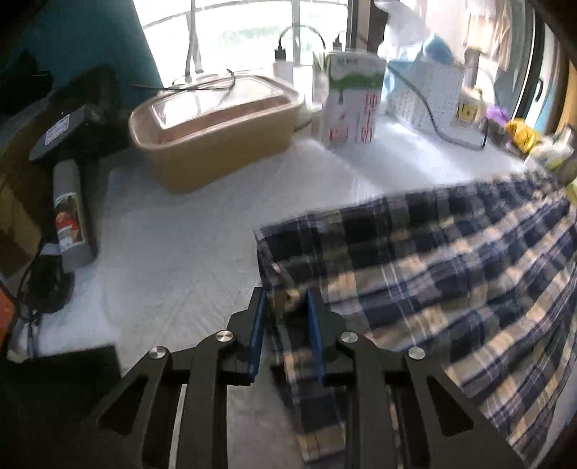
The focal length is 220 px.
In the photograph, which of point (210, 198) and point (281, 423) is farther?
point (210, 198)

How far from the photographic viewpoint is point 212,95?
16.9 centimetres

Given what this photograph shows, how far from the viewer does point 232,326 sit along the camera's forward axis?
85 mm

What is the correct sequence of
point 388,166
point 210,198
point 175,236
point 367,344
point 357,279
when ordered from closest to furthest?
point 367,344, point 357,279, point 175,236, point 210,198, point 388,166

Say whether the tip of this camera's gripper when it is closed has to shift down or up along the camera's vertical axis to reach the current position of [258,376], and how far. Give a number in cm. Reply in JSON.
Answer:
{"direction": "down", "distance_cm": 3.6}

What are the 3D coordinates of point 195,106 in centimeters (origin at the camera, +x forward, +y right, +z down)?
(15.6, -7.9, -11.5)

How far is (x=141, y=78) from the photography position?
16.5 cm

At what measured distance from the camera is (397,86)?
0.227 meters

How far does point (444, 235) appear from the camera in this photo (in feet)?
0.442

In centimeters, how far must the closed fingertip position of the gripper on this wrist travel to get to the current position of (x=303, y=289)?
1.7

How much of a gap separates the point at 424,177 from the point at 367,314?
166mm

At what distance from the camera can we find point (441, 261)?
12.3 centimetres

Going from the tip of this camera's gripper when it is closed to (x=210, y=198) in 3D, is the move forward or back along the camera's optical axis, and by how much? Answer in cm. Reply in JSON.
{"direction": "forward", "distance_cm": 4.5}

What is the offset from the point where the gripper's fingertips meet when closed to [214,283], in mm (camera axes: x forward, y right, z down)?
(2, -45, -7)

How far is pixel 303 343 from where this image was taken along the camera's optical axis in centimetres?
10.4

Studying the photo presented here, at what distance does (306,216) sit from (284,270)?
0.113 feet

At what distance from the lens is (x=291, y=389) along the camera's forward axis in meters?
0.091

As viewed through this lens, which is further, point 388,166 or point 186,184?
point 388,166

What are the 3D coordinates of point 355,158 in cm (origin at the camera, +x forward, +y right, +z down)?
(20.8, 7.0, -8.2)

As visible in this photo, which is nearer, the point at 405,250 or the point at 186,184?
the point at 405,250

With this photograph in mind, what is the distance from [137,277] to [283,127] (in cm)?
17.6

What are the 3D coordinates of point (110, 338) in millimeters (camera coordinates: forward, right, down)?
(104, -119, 68)

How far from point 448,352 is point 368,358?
7.3 centimetres

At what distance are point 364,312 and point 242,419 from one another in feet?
0.287

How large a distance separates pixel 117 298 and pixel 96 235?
81 mm

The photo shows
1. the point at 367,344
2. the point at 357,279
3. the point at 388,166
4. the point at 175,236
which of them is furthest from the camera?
the point at 388,166

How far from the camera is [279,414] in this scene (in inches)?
3.40
